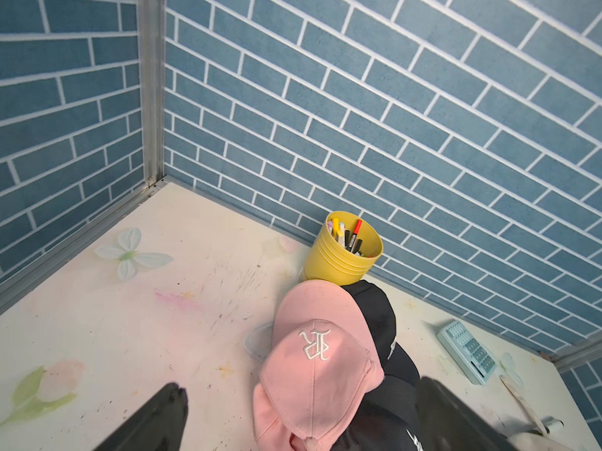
Q: the surface at (535, 175) or the surface at (346, 335) nearer to camera
A: The surface at (346, 335)
Q: The surface at (544, 381): less than 100 cm from camera? True or false?
A: True
Q: Is the surface at (528, 55) further away from the camera than the surface at (371, 379)? True or false?
A: True
Q: Taking 13 cm as the threshold, is the surface at (225, 422) beyond it from the camera? True or false?
A: True
Q: Estimate the distance from the camera to the surface at (135, 30). Give it in centimetres.
A: 45.2 cm
Q: What's the spatial distance between the surface at (346, 335) and the surface at (371, 379) in centimetres?
A: 5.8 cm
